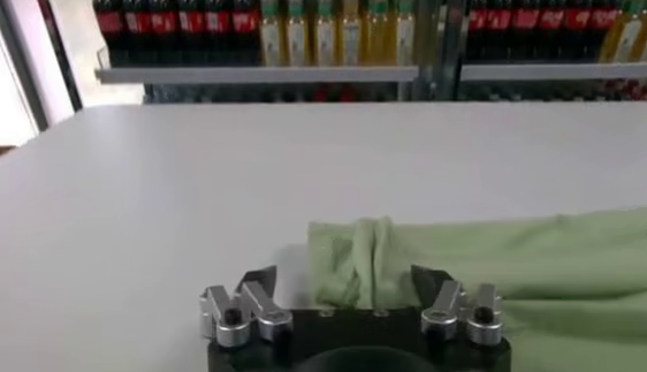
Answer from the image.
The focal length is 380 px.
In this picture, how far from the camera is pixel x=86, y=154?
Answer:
41.2 cm
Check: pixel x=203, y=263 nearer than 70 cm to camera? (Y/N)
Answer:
Y
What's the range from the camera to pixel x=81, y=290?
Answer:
24.2 cm
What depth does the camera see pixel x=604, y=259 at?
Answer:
24.7 cm
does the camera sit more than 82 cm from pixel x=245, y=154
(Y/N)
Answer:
N
